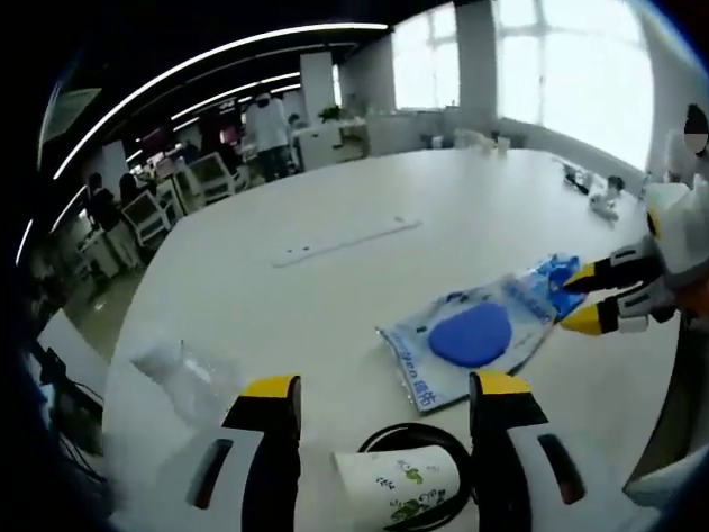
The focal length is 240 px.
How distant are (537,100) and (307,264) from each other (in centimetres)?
272.3

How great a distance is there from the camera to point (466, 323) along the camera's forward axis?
25.5 centimetres

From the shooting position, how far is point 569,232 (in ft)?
1.277

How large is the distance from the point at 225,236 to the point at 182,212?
285.3 cm

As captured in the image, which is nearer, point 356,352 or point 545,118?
point 356,352

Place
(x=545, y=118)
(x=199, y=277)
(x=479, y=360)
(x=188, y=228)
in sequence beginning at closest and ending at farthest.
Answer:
(x=479, y=360), (x=199, y=277), (x=188, y=228), (x=545, y=118)

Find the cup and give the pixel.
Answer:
(397,493)

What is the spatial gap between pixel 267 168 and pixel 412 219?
8.180ft

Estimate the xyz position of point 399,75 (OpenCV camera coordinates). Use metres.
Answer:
(0.687, -3.378, 3.186)

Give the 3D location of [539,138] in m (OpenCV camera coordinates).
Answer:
(1.778, -1.297, 1.571)

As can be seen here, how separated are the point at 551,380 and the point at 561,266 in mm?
196

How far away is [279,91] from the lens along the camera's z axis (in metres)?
4.201

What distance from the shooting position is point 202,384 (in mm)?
243

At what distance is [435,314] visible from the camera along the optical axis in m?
0.280

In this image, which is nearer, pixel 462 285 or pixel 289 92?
pixel 462 285

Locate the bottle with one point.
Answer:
(175, 369)

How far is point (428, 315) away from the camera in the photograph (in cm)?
27.8

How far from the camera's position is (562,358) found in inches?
7.55

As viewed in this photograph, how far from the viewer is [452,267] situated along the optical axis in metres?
0.353
